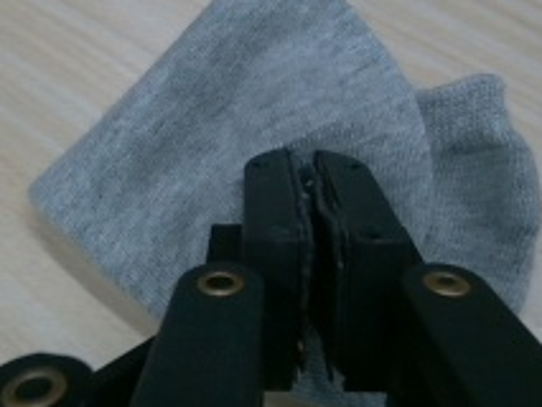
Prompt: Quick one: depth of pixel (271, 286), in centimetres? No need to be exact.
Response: 8cm

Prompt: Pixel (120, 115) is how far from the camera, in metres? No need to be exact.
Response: 0.10m

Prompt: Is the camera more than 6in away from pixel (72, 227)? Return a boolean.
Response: False

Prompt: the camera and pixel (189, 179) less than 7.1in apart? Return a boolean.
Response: True

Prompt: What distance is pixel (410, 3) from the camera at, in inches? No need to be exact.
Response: 6in

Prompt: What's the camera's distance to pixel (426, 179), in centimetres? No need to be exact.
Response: 10cm

